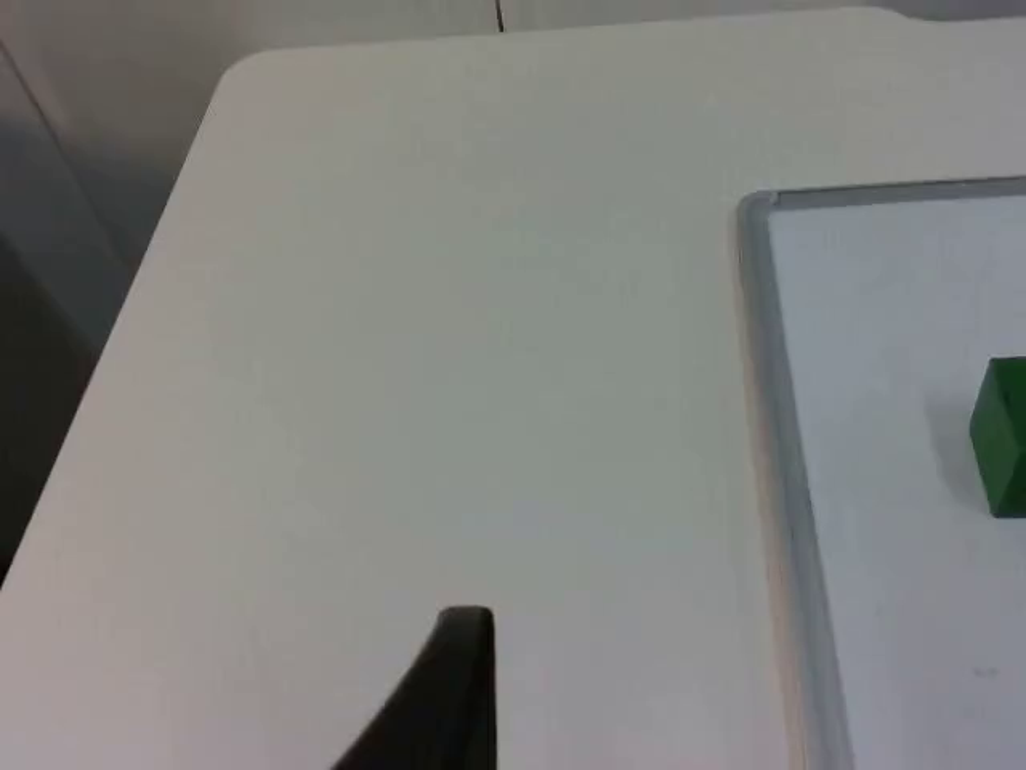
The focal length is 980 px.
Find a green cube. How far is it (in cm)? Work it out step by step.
Location: (999, 416)
Edge pixels: (997, 358), (997, 515)
Span in the image = 515 − 358 = 157 px
Physical span ≈ 6.6 cm
Depth = focal length × physical span / span in the image = 980 × 6.6 / 157 = 41.2 cm
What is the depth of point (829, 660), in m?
0.394
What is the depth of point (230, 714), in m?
0.405
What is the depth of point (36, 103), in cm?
82.0
